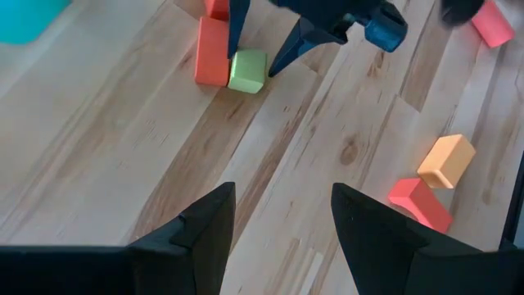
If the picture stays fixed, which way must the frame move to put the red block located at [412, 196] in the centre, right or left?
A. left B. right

B.

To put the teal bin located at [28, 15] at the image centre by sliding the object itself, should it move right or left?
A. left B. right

B.

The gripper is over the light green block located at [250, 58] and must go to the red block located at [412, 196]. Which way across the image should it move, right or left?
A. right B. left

A.

